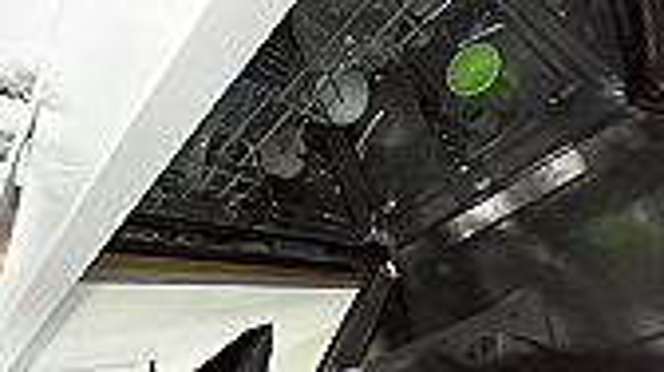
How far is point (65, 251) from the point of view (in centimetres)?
32.4

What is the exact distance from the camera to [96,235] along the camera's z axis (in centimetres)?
31.5

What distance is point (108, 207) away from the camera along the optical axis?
29.6 centimetres

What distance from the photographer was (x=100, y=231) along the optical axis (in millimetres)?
313

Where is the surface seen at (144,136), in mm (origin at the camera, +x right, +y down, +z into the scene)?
(-133, -35, 254)

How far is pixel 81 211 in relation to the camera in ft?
0.955

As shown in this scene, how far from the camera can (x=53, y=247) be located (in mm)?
318

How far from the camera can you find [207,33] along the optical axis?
203mm

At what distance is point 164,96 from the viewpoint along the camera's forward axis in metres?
0.232

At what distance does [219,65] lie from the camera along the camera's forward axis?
0.227 meters

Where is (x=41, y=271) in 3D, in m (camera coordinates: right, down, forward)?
(-0.276, 0.081, 0.340)
